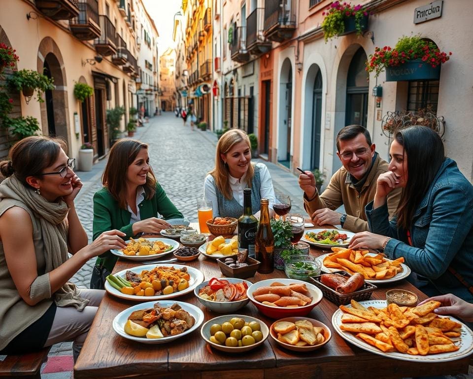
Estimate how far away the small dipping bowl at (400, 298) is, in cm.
197.4
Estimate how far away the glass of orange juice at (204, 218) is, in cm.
312.5
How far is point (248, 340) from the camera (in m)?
1.626
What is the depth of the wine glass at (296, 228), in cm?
260.5
